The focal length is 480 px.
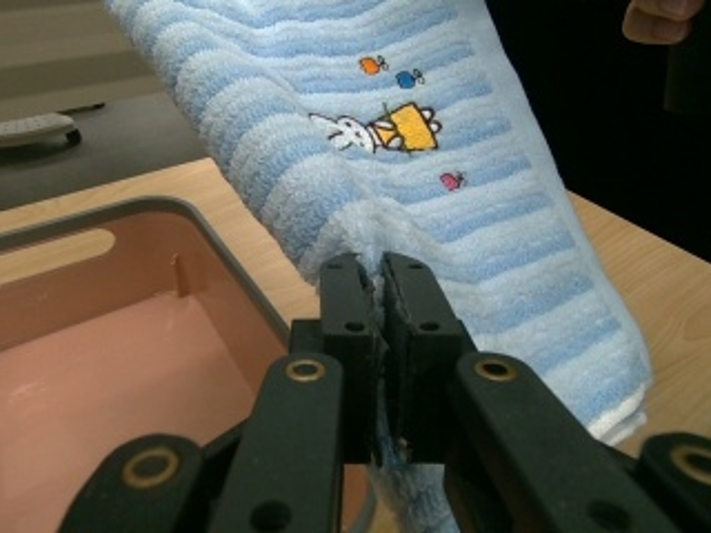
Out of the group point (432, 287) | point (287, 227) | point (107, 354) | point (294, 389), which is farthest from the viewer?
point (107, 354)

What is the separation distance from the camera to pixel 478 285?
17.6 centimetres

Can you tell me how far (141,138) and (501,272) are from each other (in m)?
1.893

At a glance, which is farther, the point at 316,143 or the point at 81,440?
the point at 81,440

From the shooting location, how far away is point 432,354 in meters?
0.080

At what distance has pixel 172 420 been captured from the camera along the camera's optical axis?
0.974 ft

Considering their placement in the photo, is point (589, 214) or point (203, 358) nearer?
point (203, 358)

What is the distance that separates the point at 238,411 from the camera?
1.007 ft

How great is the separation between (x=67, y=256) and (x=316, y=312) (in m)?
0.203

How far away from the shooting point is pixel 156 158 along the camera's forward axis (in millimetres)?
1683

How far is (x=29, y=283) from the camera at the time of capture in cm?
31.1

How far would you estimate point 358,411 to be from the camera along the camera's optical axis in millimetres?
82

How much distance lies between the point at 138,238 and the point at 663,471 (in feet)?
1.139

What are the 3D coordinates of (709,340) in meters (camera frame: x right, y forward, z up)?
(0.277, 0.397, -0.058)

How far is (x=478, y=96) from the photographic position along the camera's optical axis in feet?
0.665

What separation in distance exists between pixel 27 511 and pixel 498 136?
30.4 centimetres

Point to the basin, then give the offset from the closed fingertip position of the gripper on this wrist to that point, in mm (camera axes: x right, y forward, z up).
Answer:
(16, 378), offset (-230, 194, -68)

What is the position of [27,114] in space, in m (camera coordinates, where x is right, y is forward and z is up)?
(-0.869, 1.211, 0.404)
